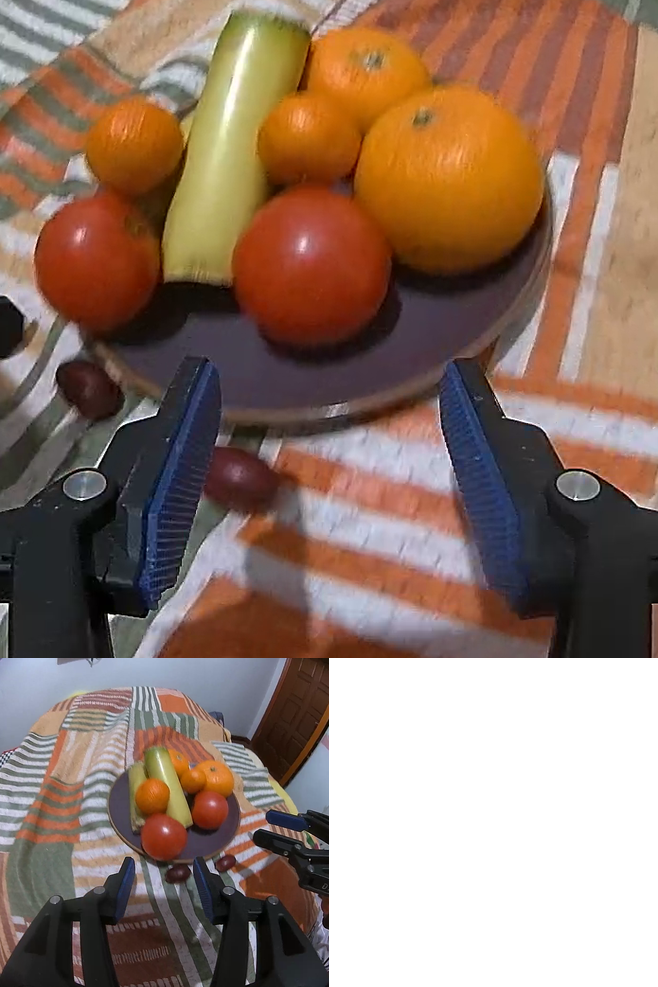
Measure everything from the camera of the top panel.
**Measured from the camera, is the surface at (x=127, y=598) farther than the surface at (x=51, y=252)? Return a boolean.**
false

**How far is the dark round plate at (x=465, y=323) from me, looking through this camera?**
Somewhere near 0.184m.

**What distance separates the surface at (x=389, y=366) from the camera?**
I'd say 0.181m.

